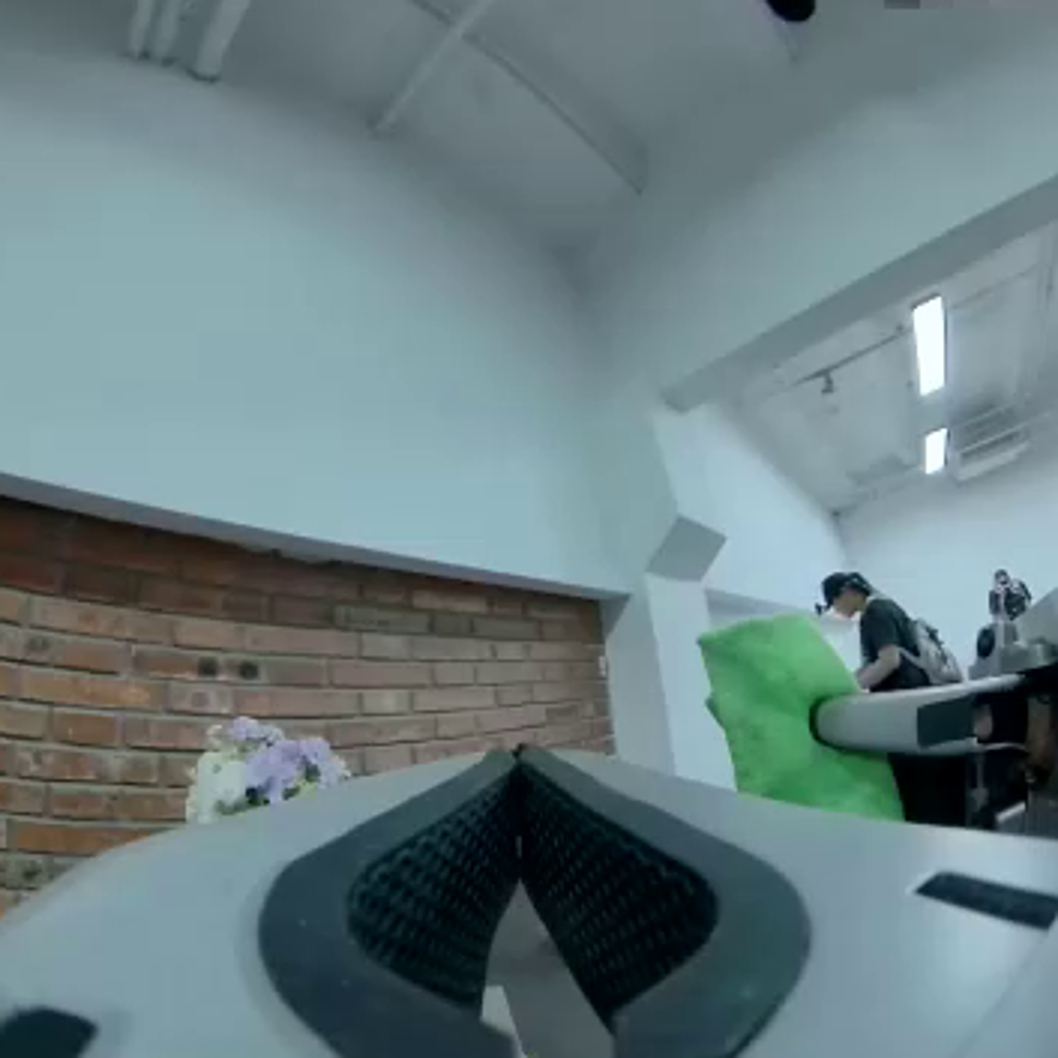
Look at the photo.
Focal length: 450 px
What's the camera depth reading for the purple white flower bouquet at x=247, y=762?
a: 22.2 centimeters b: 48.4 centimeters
b
